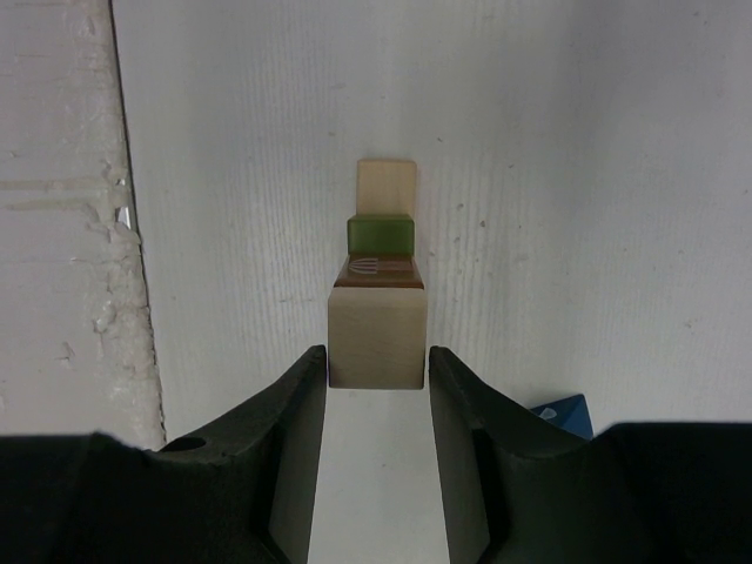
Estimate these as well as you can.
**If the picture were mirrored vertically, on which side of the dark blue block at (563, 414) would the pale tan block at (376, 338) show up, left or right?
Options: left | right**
left

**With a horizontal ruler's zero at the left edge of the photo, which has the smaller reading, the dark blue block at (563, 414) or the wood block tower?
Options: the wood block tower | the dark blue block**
the wood block tower

